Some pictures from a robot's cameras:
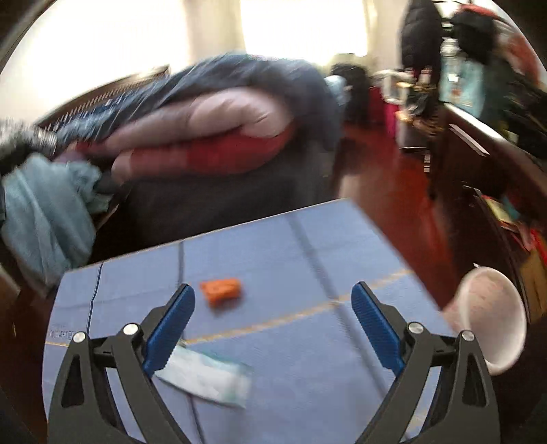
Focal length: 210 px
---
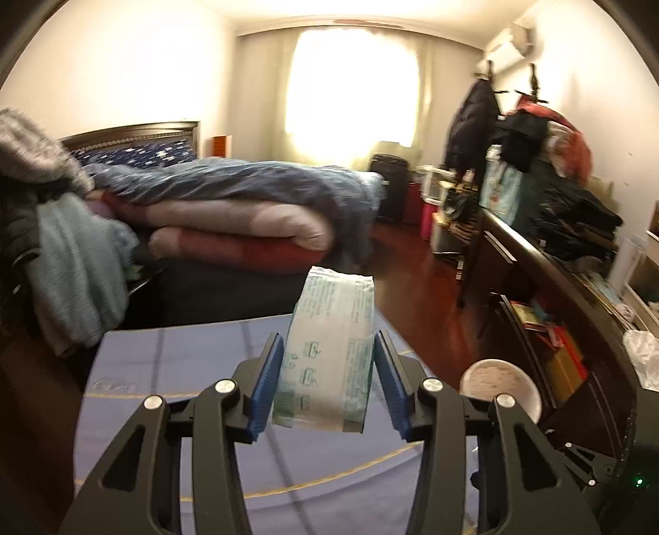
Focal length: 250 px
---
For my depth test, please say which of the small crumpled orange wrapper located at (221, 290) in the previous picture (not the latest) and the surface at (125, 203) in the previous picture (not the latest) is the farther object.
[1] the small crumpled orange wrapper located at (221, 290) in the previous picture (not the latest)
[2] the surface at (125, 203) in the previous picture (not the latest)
[2] the surface at (125, 203) in the previous picture (not the latest)
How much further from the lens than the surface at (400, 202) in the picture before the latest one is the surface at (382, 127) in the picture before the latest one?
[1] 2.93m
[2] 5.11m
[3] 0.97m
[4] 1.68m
[3] 0.97m
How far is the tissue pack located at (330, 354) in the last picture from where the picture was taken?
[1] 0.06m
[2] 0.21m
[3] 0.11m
[3] 0.11m
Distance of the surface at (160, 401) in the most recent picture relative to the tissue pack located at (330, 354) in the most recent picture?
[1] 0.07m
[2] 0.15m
[1] 0.07m
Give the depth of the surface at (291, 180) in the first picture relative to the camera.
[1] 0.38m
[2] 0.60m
[1] 0.38m
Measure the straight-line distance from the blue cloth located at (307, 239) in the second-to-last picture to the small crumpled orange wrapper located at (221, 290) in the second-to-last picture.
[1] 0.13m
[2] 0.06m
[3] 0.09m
[1] 0.13m
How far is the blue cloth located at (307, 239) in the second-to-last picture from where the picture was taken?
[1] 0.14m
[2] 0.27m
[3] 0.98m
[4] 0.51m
[2] 0.27m
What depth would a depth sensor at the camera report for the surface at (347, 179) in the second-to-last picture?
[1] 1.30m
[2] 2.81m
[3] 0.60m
[1] 1.30m
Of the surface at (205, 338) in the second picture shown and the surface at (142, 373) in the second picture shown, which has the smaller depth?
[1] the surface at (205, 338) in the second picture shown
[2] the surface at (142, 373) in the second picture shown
[2] the surface at (142, 373) in the second picture shown
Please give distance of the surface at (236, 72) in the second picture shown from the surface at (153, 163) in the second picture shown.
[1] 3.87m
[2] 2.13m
[2] 2.13m
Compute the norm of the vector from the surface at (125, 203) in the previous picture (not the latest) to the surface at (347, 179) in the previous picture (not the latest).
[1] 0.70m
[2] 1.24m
[2] 1.24m
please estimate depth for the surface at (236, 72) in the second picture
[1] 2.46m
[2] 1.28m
[1] 2.46m
